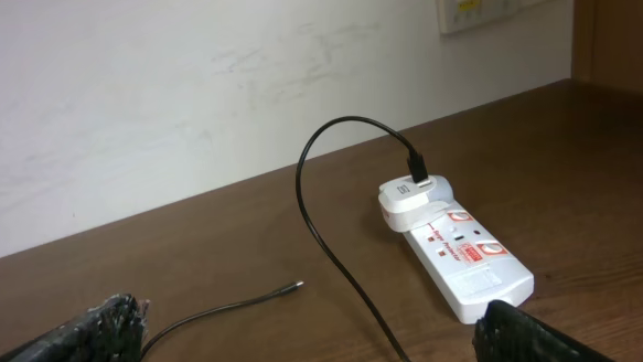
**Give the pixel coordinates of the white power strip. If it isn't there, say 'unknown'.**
465,257

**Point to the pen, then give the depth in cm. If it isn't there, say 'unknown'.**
unknown

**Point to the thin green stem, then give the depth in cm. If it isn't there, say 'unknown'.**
unknown

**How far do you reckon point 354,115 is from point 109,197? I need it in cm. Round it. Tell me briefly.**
About 44 cm, straight-line.

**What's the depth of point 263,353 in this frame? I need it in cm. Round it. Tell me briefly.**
About 30 cm.

